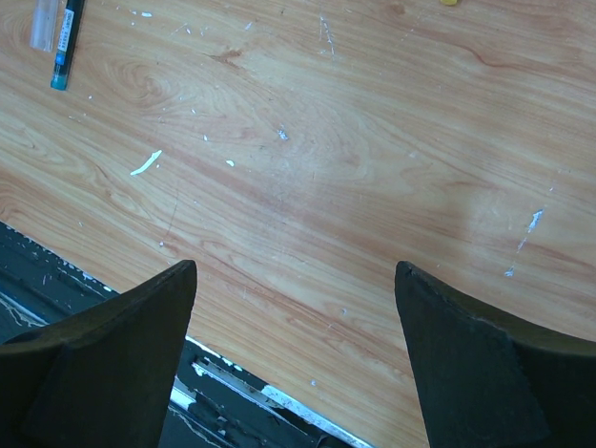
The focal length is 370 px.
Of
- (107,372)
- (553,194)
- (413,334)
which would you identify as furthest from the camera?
(553,194)

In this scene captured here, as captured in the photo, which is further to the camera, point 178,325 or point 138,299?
point 178,325

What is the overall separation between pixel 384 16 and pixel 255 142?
0.110 m

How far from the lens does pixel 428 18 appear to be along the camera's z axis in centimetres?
20.8

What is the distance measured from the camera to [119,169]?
0.947ft

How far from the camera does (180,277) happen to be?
131 mm

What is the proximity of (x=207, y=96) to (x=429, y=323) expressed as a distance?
0.214 m

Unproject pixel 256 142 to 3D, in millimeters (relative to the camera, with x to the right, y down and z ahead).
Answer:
(-28, -55, 250)

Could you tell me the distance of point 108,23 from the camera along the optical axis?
0.902 feet

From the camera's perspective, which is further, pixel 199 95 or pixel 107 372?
pixel 199 95

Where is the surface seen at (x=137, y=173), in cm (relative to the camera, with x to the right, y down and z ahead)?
(-12.3, -3.9, 28.4)

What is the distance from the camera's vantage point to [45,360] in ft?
0.200

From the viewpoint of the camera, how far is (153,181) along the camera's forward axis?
280mm

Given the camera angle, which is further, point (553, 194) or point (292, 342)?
point (292, 342)

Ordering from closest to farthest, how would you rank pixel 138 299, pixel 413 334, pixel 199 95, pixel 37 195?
pixel 138 299
pixel 413 334
pixel 199 95
pixel 37 195

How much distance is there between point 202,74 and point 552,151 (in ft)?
0.728

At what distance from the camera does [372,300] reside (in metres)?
0.240

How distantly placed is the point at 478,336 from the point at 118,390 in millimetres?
84

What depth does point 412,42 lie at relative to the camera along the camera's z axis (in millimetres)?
212

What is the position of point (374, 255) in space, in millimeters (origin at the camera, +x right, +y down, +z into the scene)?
(48, 20, 235)

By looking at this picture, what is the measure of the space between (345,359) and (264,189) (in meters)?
0.127

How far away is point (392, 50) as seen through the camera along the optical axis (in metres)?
0.216

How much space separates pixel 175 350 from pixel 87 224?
22.8 cm
